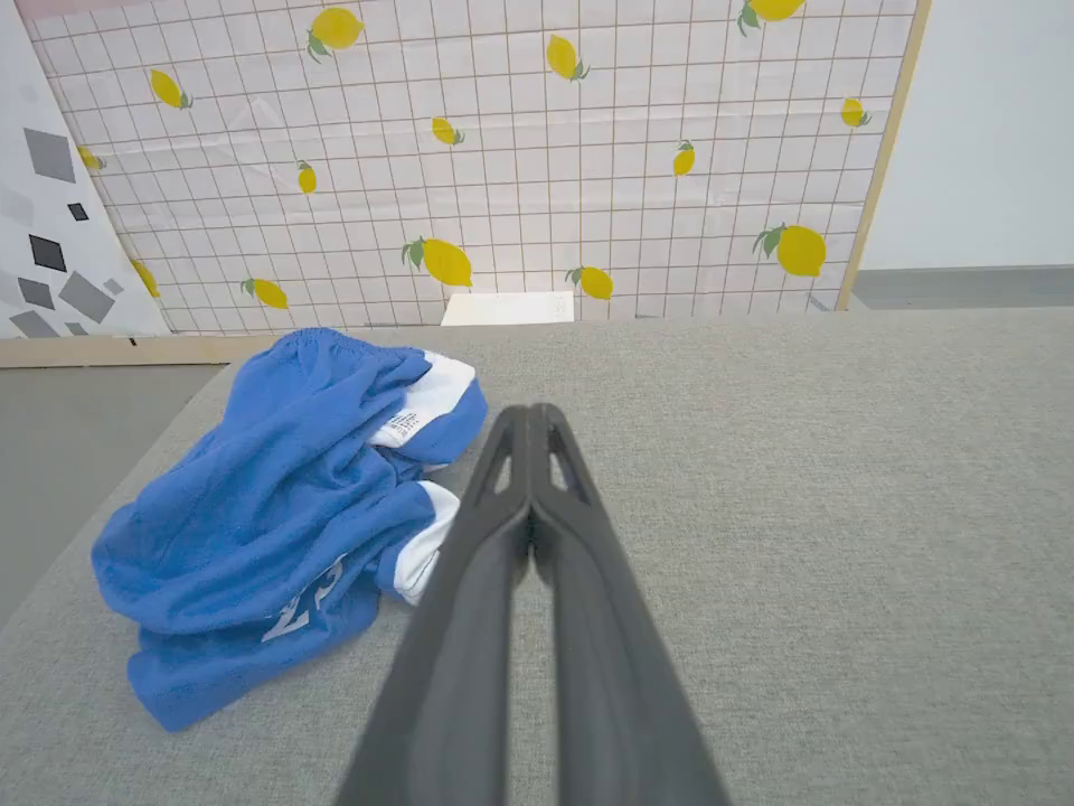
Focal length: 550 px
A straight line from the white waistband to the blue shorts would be 11 cm long.
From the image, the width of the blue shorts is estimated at 13 cm.
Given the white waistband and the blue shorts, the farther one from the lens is the white waistband.
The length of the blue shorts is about 19 cm.
